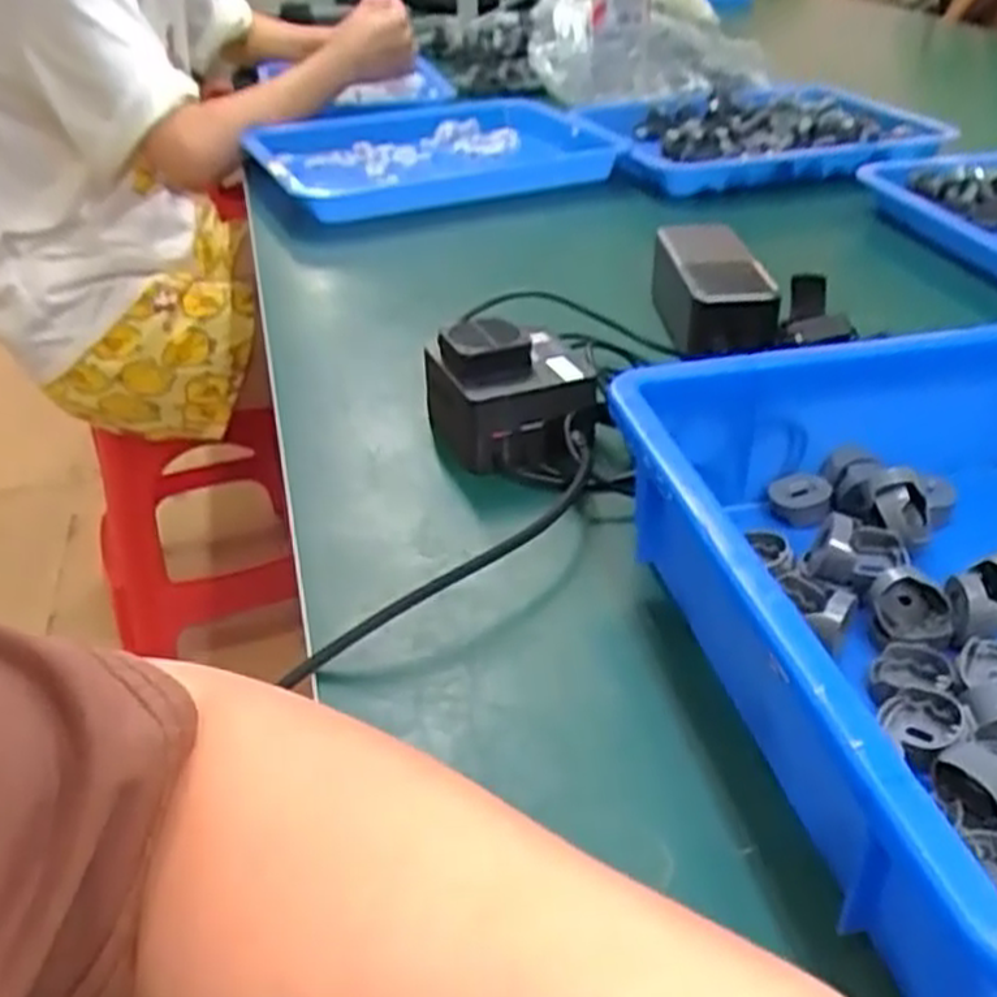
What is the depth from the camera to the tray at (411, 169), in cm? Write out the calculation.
Edge pixels: (277, 183), (623, 140)
Real size across the view ≈ 33.4 cm
Size in pixels = sqrt((623 - 277)^2 + (183 - 140)^2) = 349 px
Focal length ≈ 970 px
Depth = focal length * real size / size in pixels = 970 * 33.4 / 349 = 92.8 cm
